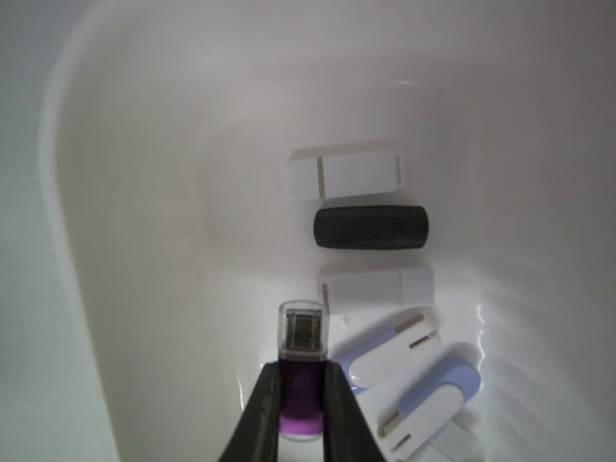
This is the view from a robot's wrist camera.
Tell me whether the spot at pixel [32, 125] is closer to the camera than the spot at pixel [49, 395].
Yes

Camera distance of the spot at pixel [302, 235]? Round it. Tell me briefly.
Approximately 13 cm.

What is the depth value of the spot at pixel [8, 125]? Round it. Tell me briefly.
Roughly 12 cm.

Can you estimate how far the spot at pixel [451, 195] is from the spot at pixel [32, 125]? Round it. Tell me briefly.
About 21 cm, straight-line.

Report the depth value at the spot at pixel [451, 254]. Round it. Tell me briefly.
The spot at pixel [451, 254] sits about 13 cm away.

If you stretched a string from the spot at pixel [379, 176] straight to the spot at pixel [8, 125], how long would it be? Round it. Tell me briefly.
I'd say 19 cm.

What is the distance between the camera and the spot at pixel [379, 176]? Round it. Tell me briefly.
It's about 13 cm away.

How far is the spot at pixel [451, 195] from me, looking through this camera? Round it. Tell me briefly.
The camera is 13 cm from the spot at pixel [451, 195].

